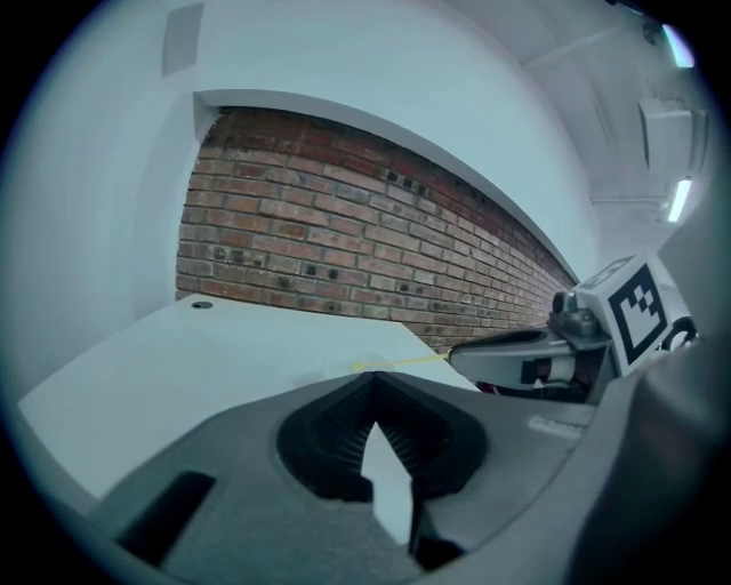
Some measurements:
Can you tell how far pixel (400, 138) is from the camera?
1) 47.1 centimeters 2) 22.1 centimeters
1
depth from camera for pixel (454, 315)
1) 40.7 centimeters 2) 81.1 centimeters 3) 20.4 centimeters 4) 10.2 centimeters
2
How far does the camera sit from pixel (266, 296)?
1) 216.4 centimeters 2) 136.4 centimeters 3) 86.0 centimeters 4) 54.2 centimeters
4
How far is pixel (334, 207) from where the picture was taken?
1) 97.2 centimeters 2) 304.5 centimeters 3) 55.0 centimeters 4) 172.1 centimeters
3
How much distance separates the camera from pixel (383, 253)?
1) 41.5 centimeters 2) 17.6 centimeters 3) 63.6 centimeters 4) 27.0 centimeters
3
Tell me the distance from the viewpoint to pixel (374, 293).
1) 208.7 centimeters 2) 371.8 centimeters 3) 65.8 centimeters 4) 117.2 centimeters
3
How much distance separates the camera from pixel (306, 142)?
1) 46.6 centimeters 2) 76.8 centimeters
1
